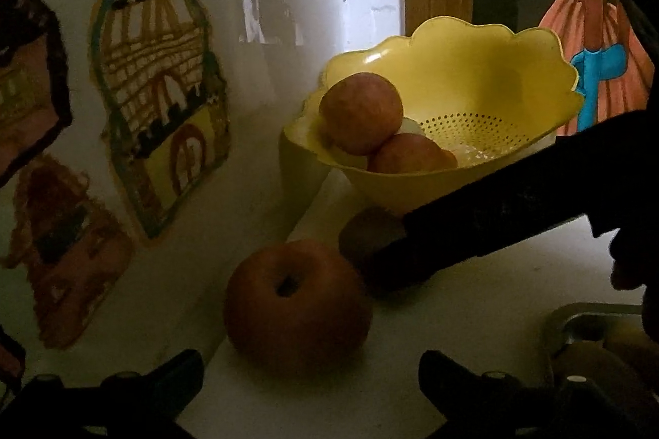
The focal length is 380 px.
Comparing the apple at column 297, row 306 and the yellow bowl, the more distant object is the yellow bowl.
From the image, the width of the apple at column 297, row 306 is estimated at 0.07 m.
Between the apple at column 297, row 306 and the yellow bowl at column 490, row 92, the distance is 0.28 m.
